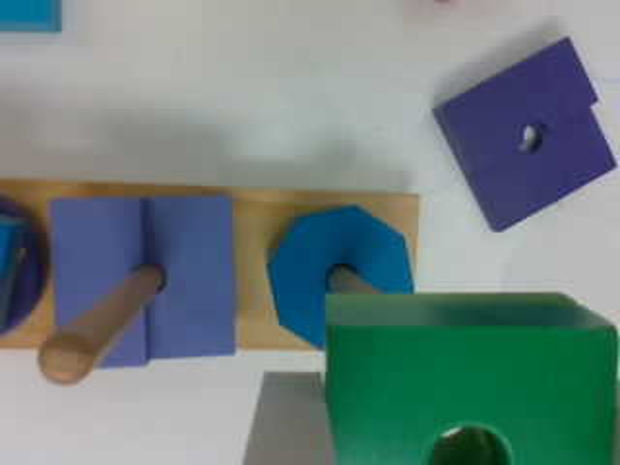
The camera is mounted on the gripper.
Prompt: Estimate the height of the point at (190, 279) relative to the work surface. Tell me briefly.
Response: The point at (190, 279) is 2 inches above the work surface.

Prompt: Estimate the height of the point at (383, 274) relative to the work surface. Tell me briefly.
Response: Measured up from the work surface, the point at (383, 274) is at 2 inches.

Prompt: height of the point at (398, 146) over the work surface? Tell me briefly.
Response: The point at (398, 146) is 0 inches above the work surface.

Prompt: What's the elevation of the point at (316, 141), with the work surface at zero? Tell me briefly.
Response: Measured up from the work surface, the point at (316, 141) is at 0 inches.

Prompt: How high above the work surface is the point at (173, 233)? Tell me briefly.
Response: The point at (173, 233) is 2 inches above the work surface.

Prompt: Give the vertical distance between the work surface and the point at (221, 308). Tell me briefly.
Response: Measured up from the work surface, the point at (221, 308) is at 2 inches.

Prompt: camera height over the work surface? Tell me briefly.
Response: The lens's height over the work surface is 13 inches.

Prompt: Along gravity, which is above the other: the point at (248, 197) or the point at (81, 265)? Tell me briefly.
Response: The one that's higher is the point at (81, 265).

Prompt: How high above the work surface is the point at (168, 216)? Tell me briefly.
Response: The point at (168, 216) is 2 inches above the work surface.

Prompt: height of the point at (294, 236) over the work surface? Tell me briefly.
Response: Measured up from the work surface, the point at (294, 236) is at 2 inches.

